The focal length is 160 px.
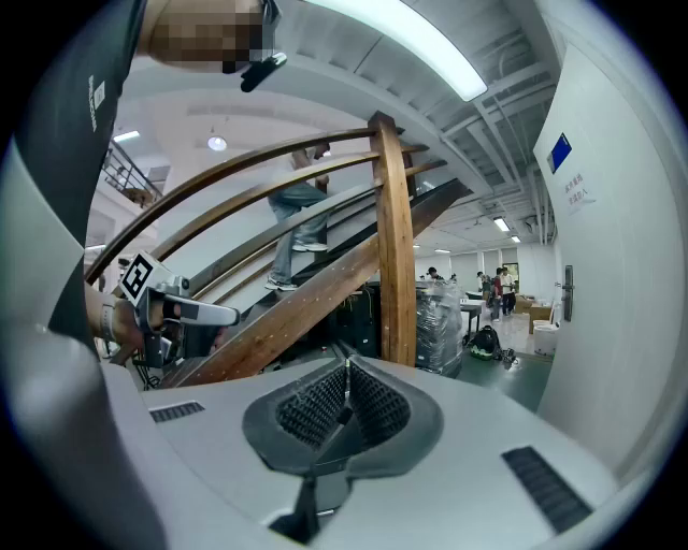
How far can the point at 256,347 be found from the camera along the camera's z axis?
0.652 metres

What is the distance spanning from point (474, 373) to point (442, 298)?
117.8cm

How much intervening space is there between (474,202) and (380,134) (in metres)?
2.427

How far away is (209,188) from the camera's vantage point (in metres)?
1.467

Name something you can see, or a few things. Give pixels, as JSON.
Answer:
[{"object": "person", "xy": [297, 231]}]

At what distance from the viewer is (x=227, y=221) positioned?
1625 millimetres

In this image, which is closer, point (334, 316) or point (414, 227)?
point (414, 227)

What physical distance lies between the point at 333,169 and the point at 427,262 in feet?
15.555

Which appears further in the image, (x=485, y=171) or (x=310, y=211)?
(x=485, y=171)

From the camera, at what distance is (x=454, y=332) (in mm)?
1357

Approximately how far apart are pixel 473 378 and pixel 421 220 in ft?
5.887

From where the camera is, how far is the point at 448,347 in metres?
1.318

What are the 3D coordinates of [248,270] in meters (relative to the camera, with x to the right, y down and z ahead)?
(-1.229, -0.073, 1.794)

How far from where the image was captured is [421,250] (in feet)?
15.397

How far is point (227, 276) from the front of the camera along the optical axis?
5.469ft

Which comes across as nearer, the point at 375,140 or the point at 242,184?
the point at 375,140

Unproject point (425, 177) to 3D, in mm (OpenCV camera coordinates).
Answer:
(1641, -2145, 3030)

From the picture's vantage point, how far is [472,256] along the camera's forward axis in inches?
184.16
